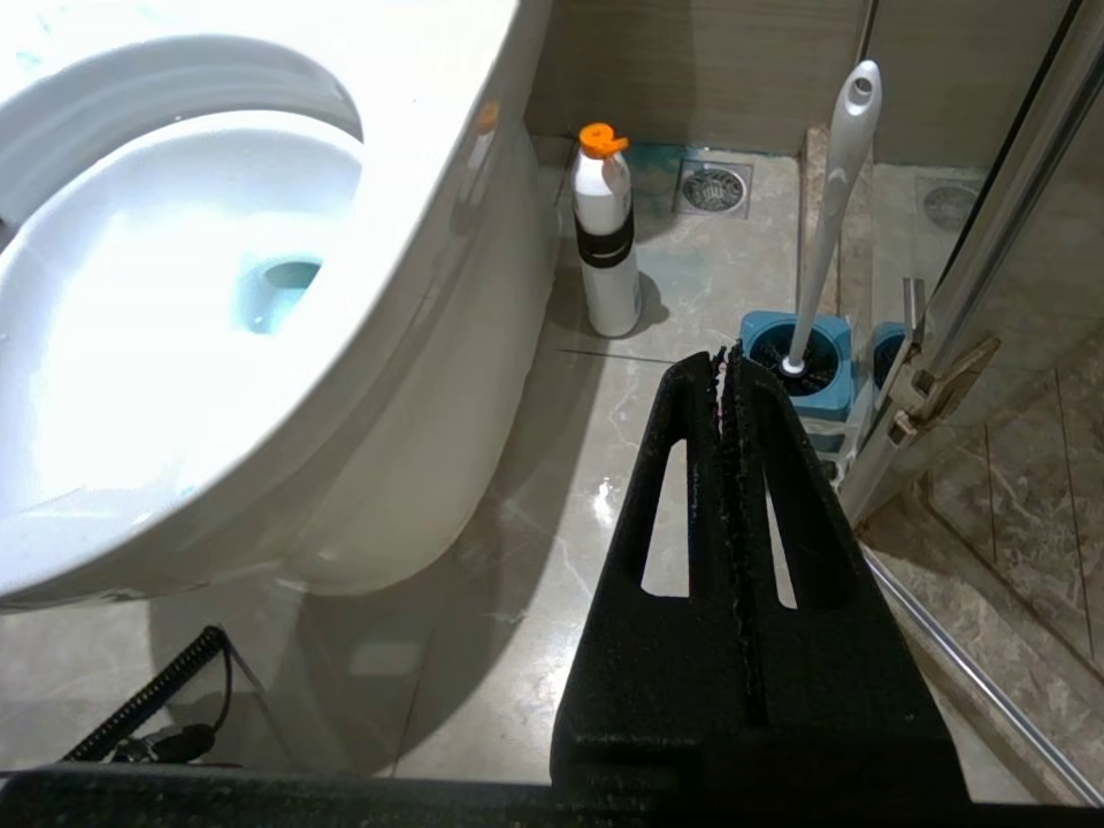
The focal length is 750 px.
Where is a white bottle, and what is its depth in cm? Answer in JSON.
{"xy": [602, 174], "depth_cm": 68.1}
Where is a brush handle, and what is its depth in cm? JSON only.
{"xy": [857, 105], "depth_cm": 43.6}
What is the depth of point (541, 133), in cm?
105.2
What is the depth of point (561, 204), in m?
0.984
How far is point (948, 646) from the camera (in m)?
0.657
